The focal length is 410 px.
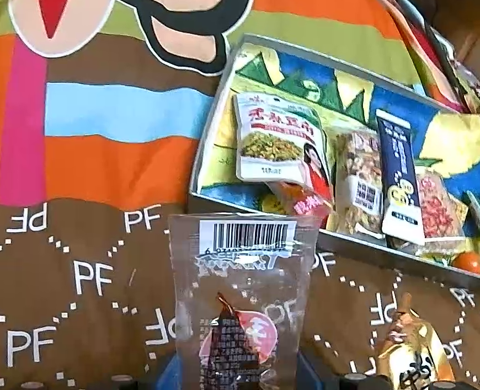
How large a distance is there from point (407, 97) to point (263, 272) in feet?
1.439

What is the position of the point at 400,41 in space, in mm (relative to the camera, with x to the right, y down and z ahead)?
(242, -245, 566)

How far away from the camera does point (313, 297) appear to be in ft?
1.026

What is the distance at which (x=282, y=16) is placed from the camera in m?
0.501

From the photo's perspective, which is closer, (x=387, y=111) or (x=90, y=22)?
(x=90, y=22)

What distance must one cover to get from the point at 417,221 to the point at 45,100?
363 mm

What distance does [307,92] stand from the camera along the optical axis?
0.485 metres

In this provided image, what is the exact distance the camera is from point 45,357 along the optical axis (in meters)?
0.210

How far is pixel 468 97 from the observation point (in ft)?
1.720

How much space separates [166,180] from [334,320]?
186 mm

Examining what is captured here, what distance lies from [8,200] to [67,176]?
0.055 meters

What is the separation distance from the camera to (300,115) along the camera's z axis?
1.399 ft

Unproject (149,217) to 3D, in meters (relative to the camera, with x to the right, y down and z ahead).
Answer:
(-0.076, 0.018, 0.337)

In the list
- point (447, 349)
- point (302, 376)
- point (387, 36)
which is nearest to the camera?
point (302, 376)

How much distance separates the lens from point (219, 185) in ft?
1.234

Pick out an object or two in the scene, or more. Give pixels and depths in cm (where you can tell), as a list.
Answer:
- grey metal tray (362, 244): 33.2 cm
- clear snack packet (241, 320)

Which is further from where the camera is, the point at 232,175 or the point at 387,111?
the point at 387,111

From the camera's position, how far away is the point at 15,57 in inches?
13.80
